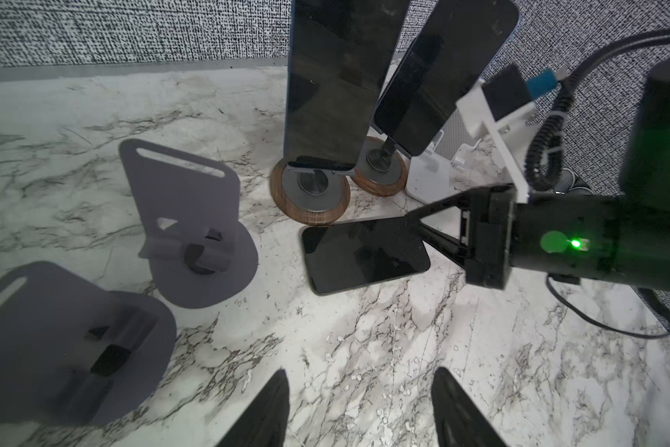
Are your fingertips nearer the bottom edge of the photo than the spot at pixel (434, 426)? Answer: no
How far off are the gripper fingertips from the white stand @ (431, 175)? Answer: about 336 millimeters
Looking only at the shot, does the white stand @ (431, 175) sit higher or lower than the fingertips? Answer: higher
